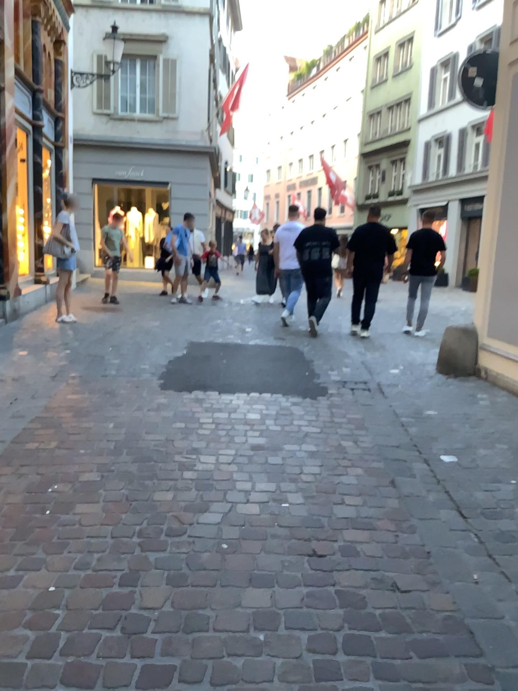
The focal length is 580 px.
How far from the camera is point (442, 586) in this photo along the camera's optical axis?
2.13 meters

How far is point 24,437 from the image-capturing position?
3.52 m

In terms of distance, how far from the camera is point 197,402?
428 centimetres

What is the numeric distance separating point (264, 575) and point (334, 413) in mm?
2162

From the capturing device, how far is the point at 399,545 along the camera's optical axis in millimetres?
2404

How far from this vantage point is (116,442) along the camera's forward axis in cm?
341

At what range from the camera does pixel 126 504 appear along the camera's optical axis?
104 inches

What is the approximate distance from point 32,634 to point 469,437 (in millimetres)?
2889

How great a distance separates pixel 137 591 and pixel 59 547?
1.48 ft

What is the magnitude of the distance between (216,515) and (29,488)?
0.95 meters

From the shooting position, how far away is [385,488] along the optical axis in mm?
2957

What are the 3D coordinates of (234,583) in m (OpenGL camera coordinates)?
(-0.08, -0.88, -2.06)

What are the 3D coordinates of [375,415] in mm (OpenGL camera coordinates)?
(846, -562, -4172)

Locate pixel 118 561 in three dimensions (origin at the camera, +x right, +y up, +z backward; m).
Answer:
(-0.52, -0.84, -2.18)

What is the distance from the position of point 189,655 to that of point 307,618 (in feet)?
1.35

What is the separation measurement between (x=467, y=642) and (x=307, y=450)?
5.41 feet

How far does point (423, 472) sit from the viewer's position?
319 cm

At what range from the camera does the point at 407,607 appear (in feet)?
6.52
